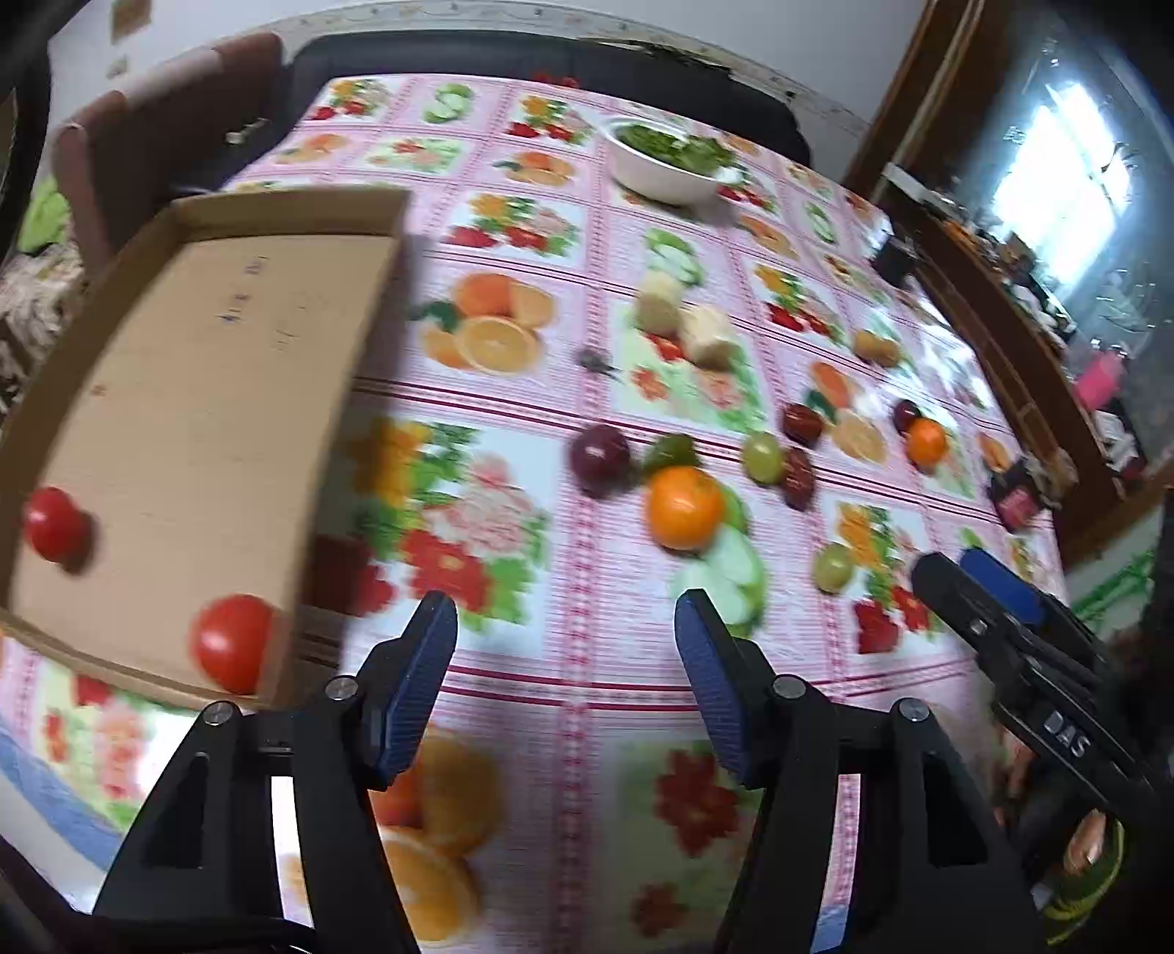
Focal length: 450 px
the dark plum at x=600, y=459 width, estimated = 27mm
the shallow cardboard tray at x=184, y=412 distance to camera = 159mm
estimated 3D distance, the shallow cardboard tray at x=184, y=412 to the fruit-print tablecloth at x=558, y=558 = 192mm
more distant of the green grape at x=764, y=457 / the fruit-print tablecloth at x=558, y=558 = The green grape
